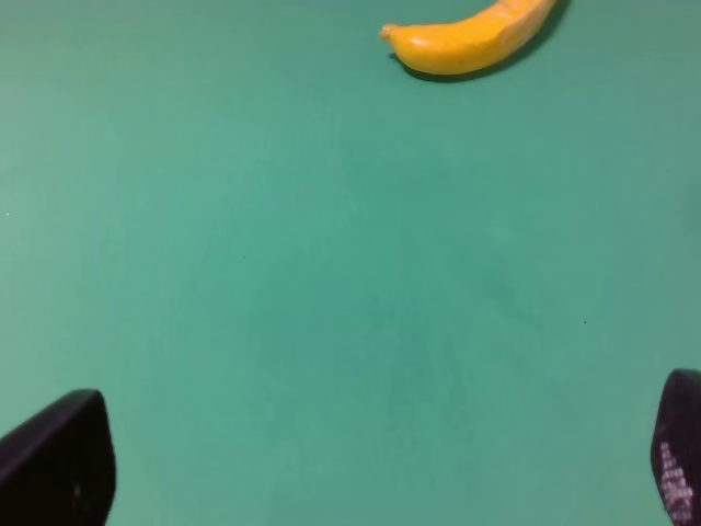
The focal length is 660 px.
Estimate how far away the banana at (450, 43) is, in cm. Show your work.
Real span ≈ 11.4 cm
Endpoints: (397, 55), (542, 23)
Span in the image = √((542 - 397)² + (55 - 23)²) = 148 px
Distance = focal length · real span / span in the image = 660 · 11.4 / 148 = 50.8 cm
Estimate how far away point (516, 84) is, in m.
0.498
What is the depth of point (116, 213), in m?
0.446
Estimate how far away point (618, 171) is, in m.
0.452
